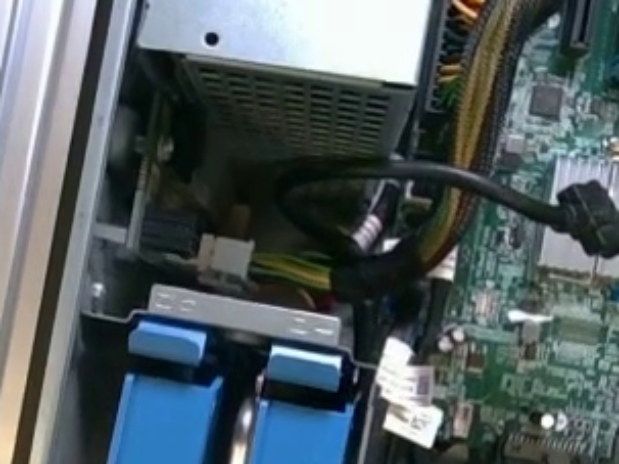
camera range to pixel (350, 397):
18.4 cm
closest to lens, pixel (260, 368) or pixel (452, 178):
pixel (260, 368)
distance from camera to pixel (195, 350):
17.8 cm
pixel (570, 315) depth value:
31.9 cm
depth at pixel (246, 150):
25.6 cm
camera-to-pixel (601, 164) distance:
31.9 cm
